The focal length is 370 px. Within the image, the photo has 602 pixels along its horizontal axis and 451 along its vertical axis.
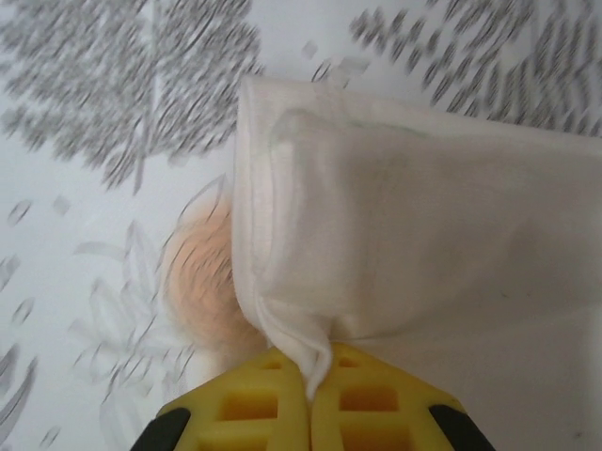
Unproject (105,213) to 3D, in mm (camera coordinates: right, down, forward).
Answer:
(-49, -3, 90)

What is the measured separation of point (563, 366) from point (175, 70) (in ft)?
0.447

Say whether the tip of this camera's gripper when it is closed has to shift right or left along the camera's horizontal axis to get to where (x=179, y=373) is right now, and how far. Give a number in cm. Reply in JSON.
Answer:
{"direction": "left", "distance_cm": 3.4}

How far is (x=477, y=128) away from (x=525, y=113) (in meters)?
0.016

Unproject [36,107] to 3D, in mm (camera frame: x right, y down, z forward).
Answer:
(-63, -28, 85)

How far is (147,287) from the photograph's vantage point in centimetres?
9.3

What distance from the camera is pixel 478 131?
9.5 centimetres

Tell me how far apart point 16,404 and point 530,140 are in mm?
150

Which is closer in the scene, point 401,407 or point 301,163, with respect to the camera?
point 401,407

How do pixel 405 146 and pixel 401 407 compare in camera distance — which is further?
pixel 405 146

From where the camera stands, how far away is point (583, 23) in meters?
0.097

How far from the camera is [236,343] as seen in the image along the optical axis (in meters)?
0.098

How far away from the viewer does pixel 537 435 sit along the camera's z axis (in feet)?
0.362

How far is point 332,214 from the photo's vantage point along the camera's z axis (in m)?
0.090

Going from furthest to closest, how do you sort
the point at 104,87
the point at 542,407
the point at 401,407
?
the point at 542,407
the point at 104,87
the point at 401,407

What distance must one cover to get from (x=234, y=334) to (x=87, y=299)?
0.125 ft

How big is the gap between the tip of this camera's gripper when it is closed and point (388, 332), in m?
0.023

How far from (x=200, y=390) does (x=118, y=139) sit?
0.061 m

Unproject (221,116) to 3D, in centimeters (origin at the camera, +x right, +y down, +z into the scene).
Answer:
(-2.0, -2.7, 9.0)

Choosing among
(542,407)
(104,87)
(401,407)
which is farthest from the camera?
(542,407)

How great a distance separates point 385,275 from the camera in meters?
0.094

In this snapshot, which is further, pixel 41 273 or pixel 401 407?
pixel 41 273

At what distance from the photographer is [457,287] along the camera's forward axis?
9.8 cm

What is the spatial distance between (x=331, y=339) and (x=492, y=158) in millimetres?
63

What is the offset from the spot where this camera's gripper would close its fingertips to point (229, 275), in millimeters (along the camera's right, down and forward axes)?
(-20, -23, 2)

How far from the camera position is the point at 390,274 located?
0.094 m

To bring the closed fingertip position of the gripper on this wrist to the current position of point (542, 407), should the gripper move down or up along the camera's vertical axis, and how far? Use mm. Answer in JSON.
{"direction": "down", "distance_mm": 19}
